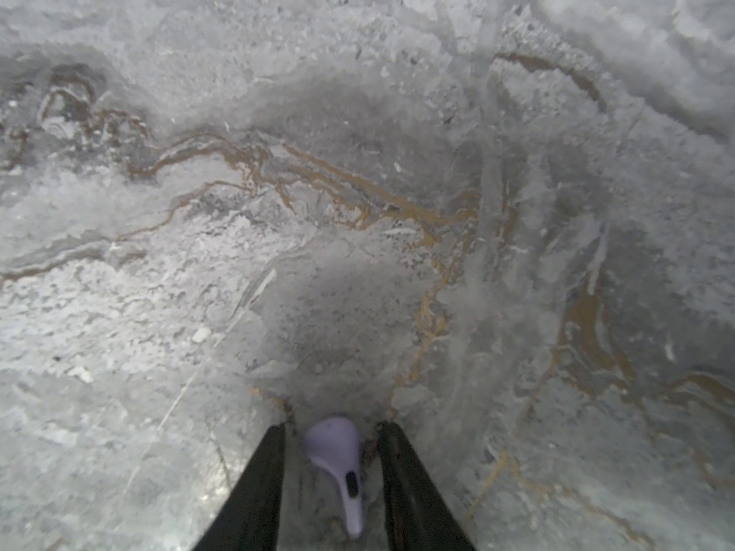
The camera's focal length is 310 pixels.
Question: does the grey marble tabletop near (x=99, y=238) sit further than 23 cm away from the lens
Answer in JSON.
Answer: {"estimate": false}

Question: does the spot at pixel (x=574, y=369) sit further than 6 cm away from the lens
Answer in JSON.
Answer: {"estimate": true}

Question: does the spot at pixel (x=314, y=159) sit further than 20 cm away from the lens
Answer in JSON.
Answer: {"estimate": false}

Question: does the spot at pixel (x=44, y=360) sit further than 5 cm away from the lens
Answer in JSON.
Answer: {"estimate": true}

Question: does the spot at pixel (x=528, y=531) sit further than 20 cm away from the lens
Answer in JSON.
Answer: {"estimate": false}

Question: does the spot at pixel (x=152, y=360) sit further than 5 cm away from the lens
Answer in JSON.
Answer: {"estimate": true}

